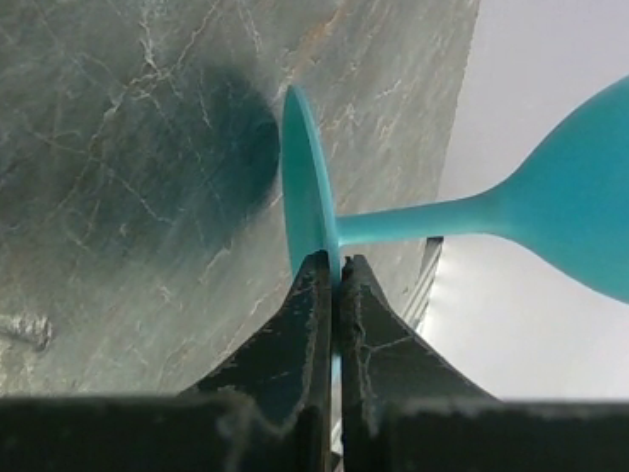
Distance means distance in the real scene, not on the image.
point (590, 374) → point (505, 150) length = 22.4 centimeters
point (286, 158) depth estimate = 17.2 centimeters
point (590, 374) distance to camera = 56.8 centimeters
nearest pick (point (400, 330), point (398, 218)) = point (400, 330)
